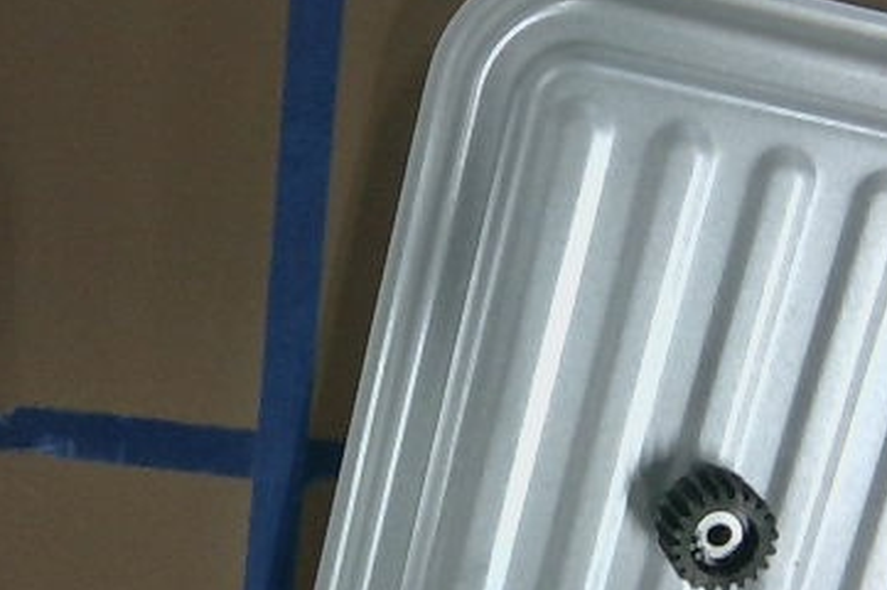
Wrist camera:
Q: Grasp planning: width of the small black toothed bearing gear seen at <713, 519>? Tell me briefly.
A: About 0.9 in, judging by the image.
